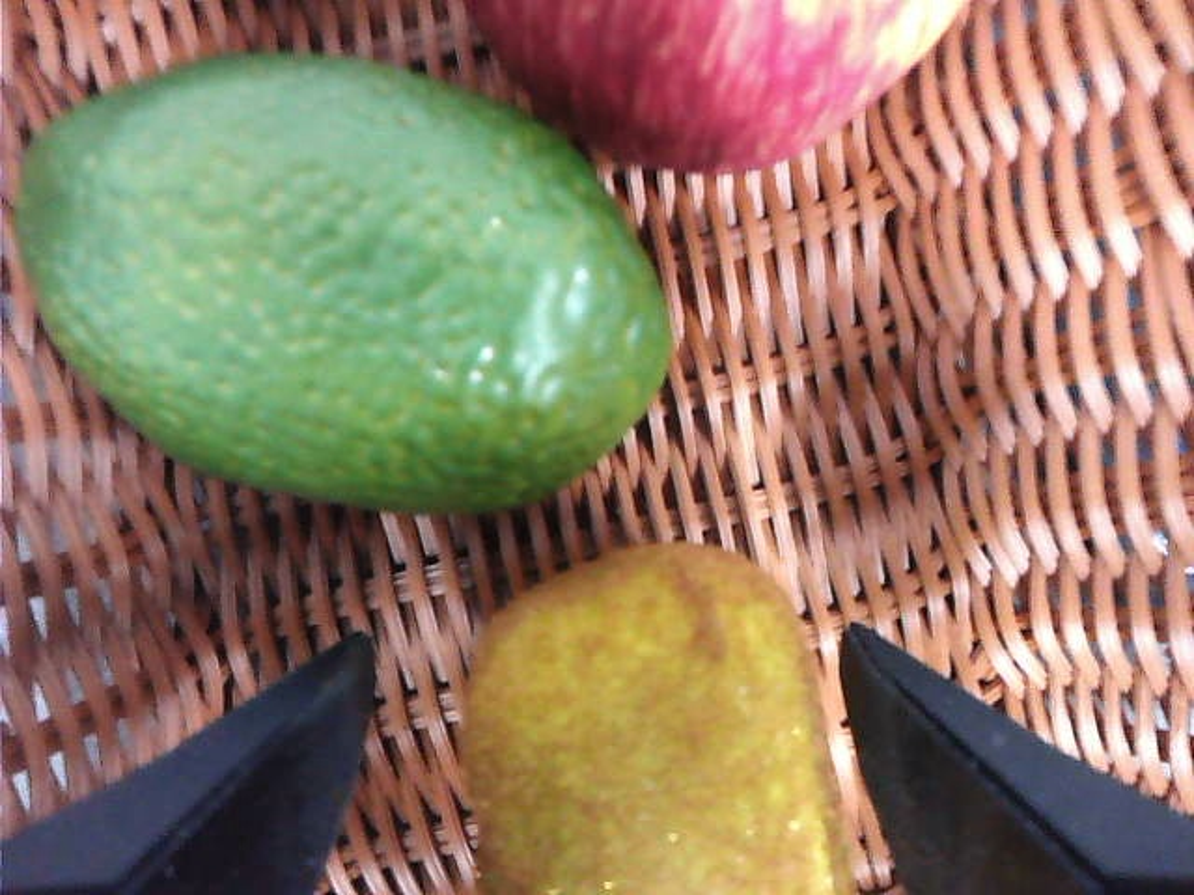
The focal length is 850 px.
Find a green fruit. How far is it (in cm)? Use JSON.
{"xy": [344, 280], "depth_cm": 9.4}
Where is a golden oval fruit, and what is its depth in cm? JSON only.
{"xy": [644, 728], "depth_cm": 10.3}
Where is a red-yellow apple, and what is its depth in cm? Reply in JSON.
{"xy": [709, 66], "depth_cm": 9.5}
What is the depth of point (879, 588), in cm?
15.1
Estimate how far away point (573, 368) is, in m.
0.102
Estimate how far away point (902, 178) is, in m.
0.143
